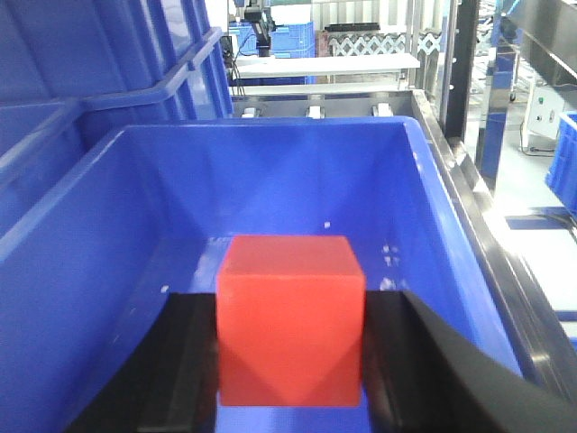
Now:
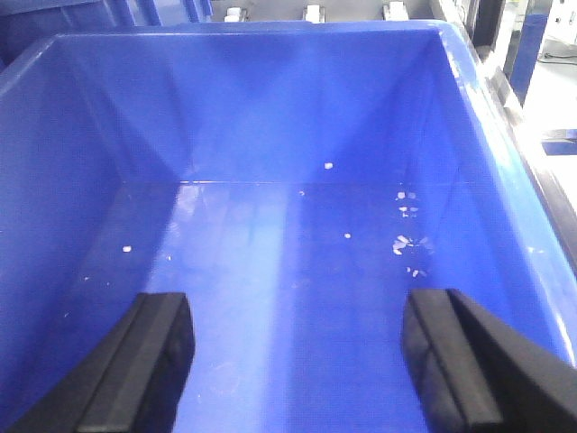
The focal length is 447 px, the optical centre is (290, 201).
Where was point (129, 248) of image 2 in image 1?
[167, 287]
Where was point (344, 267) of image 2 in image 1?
hidden
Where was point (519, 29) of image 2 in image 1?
[484, 126]
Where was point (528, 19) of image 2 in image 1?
[492, 117]
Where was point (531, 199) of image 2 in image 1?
[455, 228]
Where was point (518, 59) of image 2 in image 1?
[486, 149]
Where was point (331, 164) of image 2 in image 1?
[329, 224]
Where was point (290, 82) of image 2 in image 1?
[296, 160]
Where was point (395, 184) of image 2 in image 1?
[380, 239]
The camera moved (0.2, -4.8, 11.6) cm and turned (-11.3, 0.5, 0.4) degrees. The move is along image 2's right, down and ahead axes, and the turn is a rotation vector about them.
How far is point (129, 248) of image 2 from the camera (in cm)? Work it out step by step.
Same point in image 1: (167, 287)
Lens distortion: small
Corrected for the turn = (167, 287) rotated by (11.3, -0.5, -0.4) degrees = (165, 199)
Disparity in y = 199 - 248 = -49 px
Pixels from centre = 199 - 201 = -2 px
Depth = (focal length × move down - pixels from centre × move ahead) / disparity = (447 × (-4.8) - (-2) × 11.6) / (-49) = (-2145.6 - (-23.2)) / (-49) = -2122.4 / (-49) = 43.3 cm
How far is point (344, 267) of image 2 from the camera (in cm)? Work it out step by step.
Same point in image 1: hidden, so can't triangulate
Depth by eye ≈ 41.1 cm
